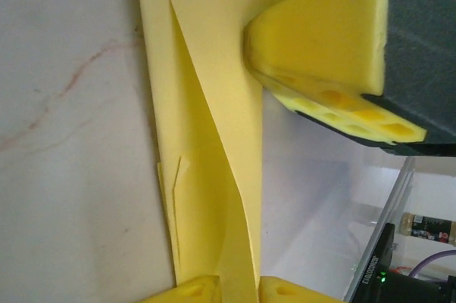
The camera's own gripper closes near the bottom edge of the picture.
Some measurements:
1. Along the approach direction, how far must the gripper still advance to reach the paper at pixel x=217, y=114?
1.6 cm.
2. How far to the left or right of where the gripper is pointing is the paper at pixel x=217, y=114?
Left by 0.6 cm.
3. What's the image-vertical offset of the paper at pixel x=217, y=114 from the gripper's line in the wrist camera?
Up by 5.2 cm.
